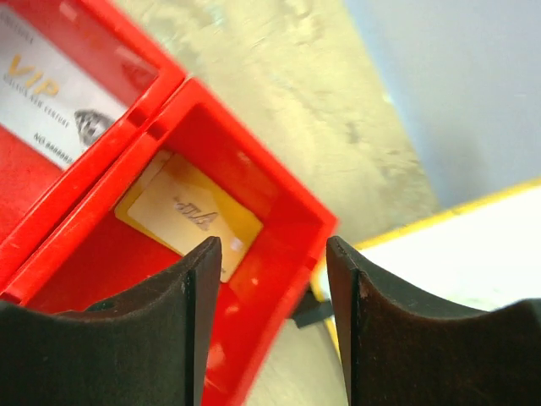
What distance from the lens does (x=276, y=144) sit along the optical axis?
27.7 cm

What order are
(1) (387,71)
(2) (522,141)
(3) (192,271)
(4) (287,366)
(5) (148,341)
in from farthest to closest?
(1) (387,71) → (2) (522,141) → (4) (287,366) → (3) (192,271) → (5) (148,341)

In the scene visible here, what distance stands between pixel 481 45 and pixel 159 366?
0.340 metres

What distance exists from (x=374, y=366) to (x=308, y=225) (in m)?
0.134

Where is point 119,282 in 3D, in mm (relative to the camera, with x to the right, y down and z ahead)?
(-99, 48, 209)

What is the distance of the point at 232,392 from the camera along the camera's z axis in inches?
6.58

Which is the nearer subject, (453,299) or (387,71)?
(453,299)

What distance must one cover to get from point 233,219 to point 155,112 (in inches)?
4.38

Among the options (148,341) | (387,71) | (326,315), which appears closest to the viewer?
(148,341)

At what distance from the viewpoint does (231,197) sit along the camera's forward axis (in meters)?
0.247

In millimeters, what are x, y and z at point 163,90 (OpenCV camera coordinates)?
(-53, -55, 155)

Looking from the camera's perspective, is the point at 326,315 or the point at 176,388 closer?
the point at 176,388

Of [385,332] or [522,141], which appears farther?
[522,141]

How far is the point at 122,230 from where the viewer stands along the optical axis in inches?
8.25

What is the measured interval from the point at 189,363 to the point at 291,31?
281 millimetres

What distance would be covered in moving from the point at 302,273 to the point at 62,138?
0.531 feet

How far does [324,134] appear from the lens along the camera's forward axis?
304 mm

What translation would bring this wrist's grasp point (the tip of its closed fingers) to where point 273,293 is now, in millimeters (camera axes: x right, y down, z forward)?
(0, 35, 48)

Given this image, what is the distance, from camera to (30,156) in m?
0.187

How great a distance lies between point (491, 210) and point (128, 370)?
0.845ft

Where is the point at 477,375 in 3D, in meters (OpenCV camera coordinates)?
(0.028, 0.023, 0.045)

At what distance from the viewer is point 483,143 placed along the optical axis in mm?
330

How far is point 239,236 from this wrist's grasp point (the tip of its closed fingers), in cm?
10.3

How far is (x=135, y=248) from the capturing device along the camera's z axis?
214 mm

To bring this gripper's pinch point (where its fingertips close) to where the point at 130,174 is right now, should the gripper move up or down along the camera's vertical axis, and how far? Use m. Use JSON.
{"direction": "up", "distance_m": 0.030}

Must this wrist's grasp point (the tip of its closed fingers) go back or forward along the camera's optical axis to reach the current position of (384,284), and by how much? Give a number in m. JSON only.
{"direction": "back", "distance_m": 0.060}

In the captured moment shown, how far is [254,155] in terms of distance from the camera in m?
0.178
